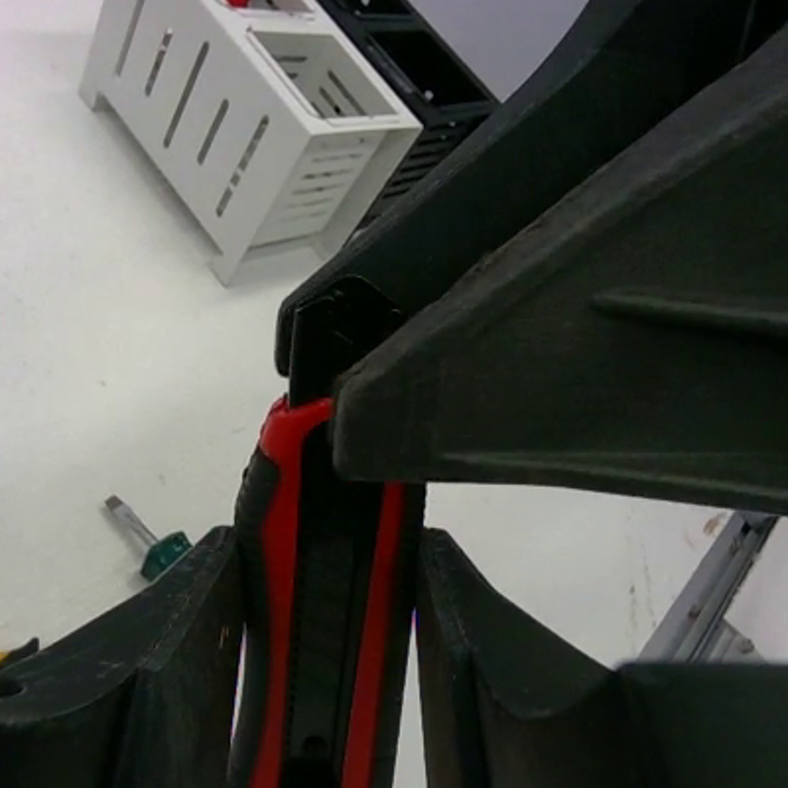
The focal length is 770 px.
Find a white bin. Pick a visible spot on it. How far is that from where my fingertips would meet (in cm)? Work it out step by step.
Where the fingertips would meet: at (327, 548), depth ≈ 14.9 cm
White bin: at (255, 107), depth ≈ 44.0 cm
Ahead = object depth - fingertip depth = 44.0 - 14.9 = 29.1 cm
Right of the fingertips ≈ -5.3 cm
Down from the fingertips ≈ -22.1 cm
Straight-line distance = sqrt(ahead^2 + right^2 + down^2) = sqrt(29.1^2 + (-5.3)^2 + (-22.1)^2) = 36.9 cm
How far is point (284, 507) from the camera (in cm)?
12.5
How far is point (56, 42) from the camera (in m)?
0.556
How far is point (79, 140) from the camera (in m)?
0.514
